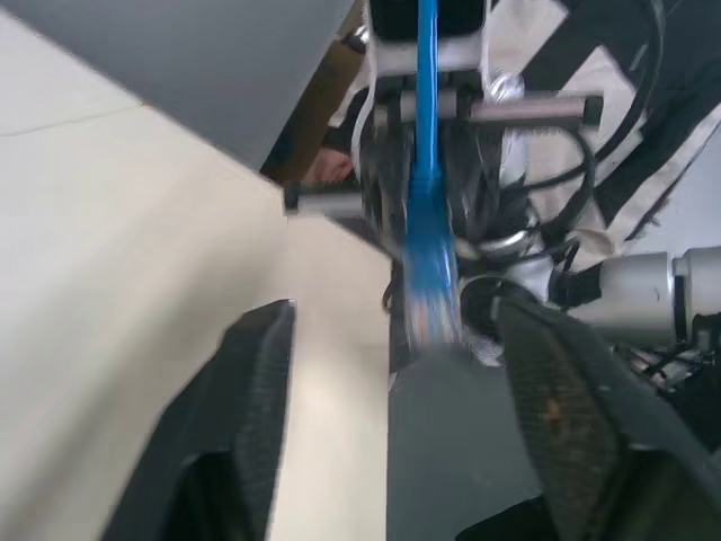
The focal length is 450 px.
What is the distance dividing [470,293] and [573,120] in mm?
187

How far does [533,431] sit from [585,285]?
29.0 centimetres

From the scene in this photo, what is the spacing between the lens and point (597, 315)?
12.85 inches

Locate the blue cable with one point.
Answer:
(428, 269)

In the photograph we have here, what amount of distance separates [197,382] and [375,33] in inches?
5.59

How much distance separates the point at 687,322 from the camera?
0.973ft

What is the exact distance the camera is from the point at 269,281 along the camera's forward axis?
50.0 cm

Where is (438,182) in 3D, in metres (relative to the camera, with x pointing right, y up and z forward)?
(0.023, 0.026, 0.129)

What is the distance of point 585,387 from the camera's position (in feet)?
0.217

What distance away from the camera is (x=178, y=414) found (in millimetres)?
65

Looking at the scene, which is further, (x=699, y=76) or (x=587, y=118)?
(x=699, y=76)

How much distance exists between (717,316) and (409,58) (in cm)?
27.2

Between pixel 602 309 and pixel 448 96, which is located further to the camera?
pixel 602 309

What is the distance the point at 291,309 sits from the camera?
96 millimetres

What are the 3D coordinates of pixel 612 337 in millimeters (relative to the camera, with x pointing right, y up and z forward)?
(186, -48, 325)

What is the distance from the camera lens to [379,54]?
0.536ft

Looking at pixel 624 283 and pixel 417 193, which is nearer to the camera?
pixel 417 193

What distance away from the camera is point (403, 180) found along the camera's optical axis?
0.420 ft
